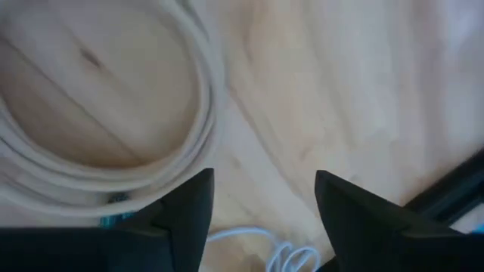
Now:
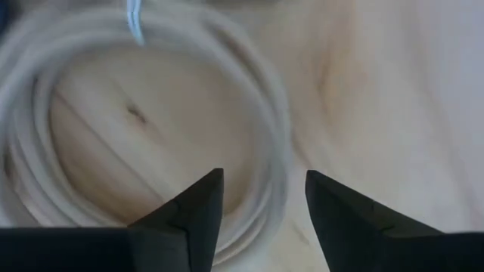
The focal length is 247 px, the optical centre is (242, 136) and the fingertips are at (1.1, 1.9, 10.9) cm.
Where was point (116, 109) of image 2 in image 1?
[70, 55]
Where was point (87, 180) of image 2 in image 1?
[41, 125]
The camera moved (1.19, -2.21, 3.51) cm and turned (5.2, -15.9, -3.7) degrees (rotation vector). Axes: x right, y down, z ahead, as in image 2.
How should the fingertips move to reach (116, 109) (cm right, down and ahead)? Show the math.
In image 1: (70, 55)
Lens distortion: small
With the camera's turn undone = (70, 55) rotated by (-5.2, 15.9, 3.7) degrees = (164, 81)
Disparity in x = 164 - 116 = 48 px
Pixels from centre = 164 - 242 = -78 px
Depth = (focal length · move right - pixels from centre · move ahead) / disparity = (247 · 1.19 - (-78) · 3.51) / 48 = (293.93 - (-273.78)) / 48 = 567.71 / 48 = 11.8 cm
Right of the camera = (x - centre x) · depth / focal length = (116 - 242) · 11.8 / 247 = -6.0 cm
Down from the camera = (y - centre y) · depth / focal length = (109 - 136) · 11.8 / 247 = -1.3 cm
From the fingertips = (right, down, depth) - fingertips = (-6.0, -1.3, 11.8) - (1.1, 1.9, 10.9) = (-7.1, -3.2, 0.9) cm
Would closing now pinch that exact spot? no
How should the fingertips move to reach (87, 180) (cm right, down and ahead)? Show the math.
In image 1: (41, 125)
Lens distortion: small
With the camera's turn undone = (41, 125) rotated by (-5.2, 15.9, 3.7) degrees = (136, 139)
Disparity in x = 136 - 87 = 49 px
Pixels from centre = 136 - 242 = -106 px
Depth = (focal length · move right - pixels from centre · move ahead) / disparity = (247 · 1.19 - (-106) · 3.51) / 49 = (293.93 - (-372.06)) / 49 = 665.99 / 49 = 13.6 cm
Right of the camera = (x - centre x) · depth / focal length = (87 - 242) · 13.6 / 247 = -8.5 cm
Down from the camera = (y - centre y) · depth / focal length = (180 - 136) · 13.6 / 247 = 2.4 cm
From the fingertips = (right, down, depth) - fingertips = (-8.5, 2.4, 13.6) - (1.1, 1.9, 10.9) = (-9.6, 0.5, 2.7) cm
Would closing now pinch that exact spot? no
